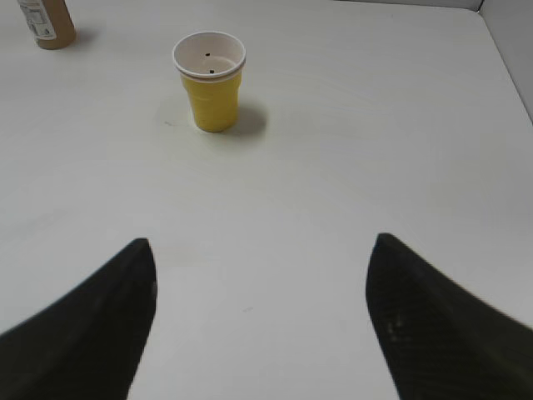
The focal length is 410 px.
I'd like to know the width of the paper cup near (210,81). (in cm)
roughly 5.8 cm
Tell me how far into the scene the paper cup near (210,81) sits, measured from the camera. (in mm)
It's roughly 381 mm from the lens.
